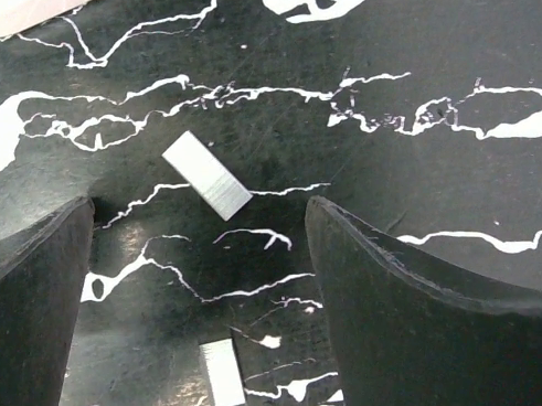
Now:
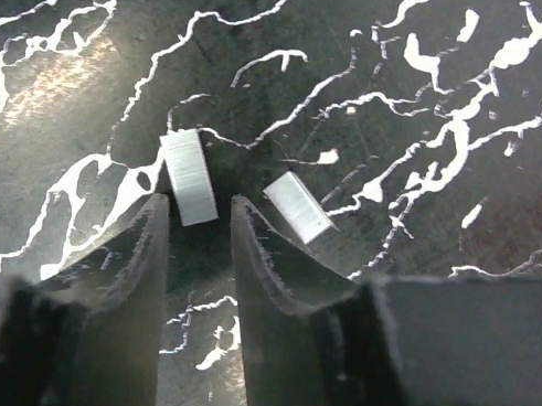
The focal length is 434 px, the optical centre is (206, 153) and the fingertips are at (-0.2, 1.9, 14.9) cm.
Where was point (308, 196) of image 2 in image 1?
[238, 368]
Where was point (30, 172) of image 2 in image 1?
[0, 235]
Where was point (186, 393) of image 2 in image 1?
out of view
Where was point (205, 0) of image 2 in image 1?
[225, 158]
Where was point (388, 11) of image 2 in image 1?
[380, 238]
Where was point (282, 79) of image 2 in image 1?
[260, 256]
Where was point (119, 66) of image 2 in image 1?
[123, 180]
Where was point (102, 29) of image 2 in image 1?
[122, 141]
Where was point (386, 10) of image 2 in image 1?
[379, 237]
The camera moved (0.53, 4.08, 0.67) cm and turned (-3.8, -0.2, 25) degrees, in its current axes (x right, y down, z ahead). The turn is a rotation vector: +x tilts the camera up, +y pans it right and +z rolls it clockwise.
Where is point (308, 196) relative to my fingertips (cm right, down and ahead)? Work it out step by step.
Same point in image 1: (238, 368)
Lens distortion: small
Corrected for the turn = (238, 368) rotated by (3.8, 0.2, -25) degrees = (318, 302)
Parallax in y = 302 - 196 = 106 px
Pixels from centre = 302 - 153 = 149 px
Depth = (focal length · move down - pixels from centre · move ahead) / parallax = (434 · 4.08 - 149 · 0.67) / 106 = (1770.72 - 99.83) / 106 = 1670.89 / 106 = 15.8 cm
Right of the camera = (x - centre x) · depth / focal length = (308 - 206) · 15.8 / 434 = 3.7 cm
Down from the camera = (y - centre y) · depth / focal length = (196 - 153) · 15.8 / 434 = 1.6 cm
Offset = (right, down, depth) - fingertips = (3.7, 1.6, 15.8) - (-0.2, 1.9, 14.9) = (3.9, -0.3, 0.9) cm
Between the fingers? maybe
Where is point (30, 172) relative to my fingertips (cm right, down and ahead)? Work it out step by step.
Same point in image 1: (0, 235)
Lens distortion: small
Corrected for the turn = (0, 235) rotated by (3.8, 0.2, -25) degrees = (52, 284)
Parallax in y = 284 - 172 = 112 px
Pixels from centre = 284 - 153 = 131 px
Depth = (focal length · move down - pixels from centre · move ahead) / parallax = (434 · 4.08 - 131 · 0.67) / 112 = (1770.72 - 87.77) / 112 = 1682.95 / 112 = 15.0 cm
Right of the camera = (x - centre x) · depth / focal length = (30 - 206) · 15.0 / 434 = -6.1 cm
Down from the camera = (y - centre y) · depth / focal length = (172 - 153) · 15.0 / 434 = 0.7 cm
Offset = (right, down, depth) - fingertips = (-6.1, 0.7, 15.0) - (-0.2, 1.9, 14.9) = (-5.9, -1.2, 0.1) cm
Between the fingers? no
